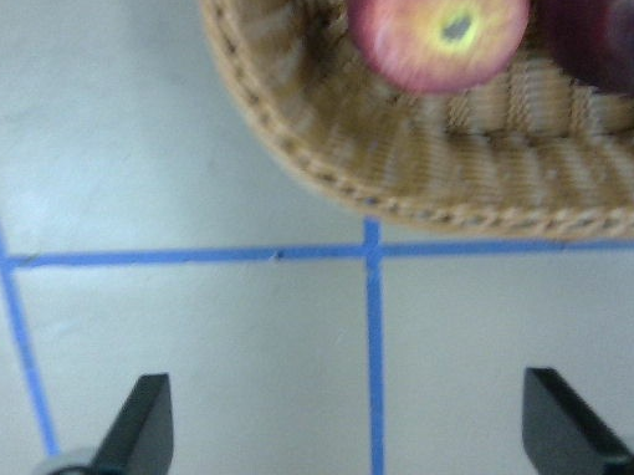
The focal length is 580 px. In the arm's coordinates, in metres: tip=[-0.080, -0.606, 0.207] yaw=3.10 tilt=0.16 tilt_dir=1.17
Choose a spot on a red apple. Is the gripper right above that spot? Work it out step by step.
Red apple: at (438, 1)
Spot straight below the gripper: (339, 189)
Offset right in the image: about 0.041 m
Offset up in the image: about 0.105 m
Image right, in the arm's axes = (cos(yaw), sin(yaw)) = (cos(3.10), sin(3.10)) = (-0.999, 0.042)
Image up, in the arm's axes = (-sin(yaw), cos(yaw)) = (-0.042, -0.999)
Move = offset right * image right + offset up * image up = 0.041 * (-0.999, 0.042) + 0.105 * (-0.042, -0.999) = (-0.045, -0.103) m
Goal = tip + move = (-0.080, -0.606) + (-0.045, -0.103) = (-0.125, -0.709) m
Length of the move = sqrt((-0.045)^2 + (-0.103)^2) = 0.112 m
Lined up (within 0.02 m)? 0.112 >= 0.02, so no
